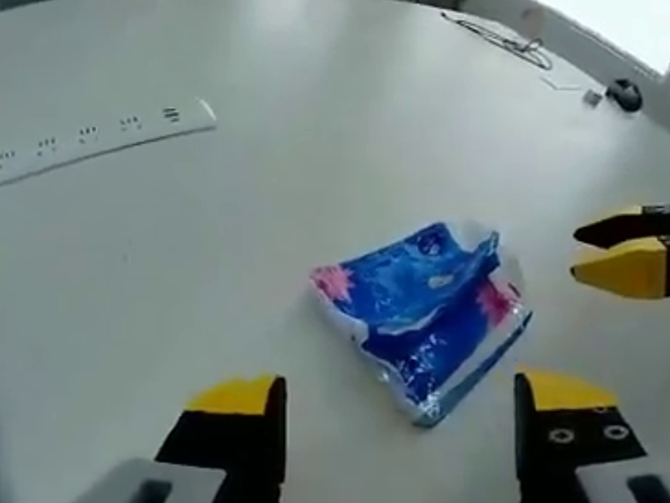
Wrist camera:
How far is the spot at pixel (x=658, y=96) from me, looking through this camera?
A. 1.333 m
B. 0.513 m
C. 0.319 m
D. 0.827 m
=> A
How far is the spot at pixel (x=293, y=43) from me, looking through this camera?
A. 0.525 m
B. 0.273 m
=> A
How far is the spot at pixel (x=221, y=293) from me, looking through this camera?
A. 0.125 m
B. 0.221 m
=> B
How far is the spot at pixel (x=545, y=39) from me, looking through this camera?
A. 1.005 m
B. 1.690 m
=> B
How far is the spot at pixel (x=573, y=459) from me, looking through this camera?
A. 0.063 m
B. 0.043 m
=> A
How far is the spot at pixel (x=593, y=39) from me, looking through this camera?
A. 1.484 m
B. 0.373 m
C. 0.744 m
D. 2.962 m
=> A
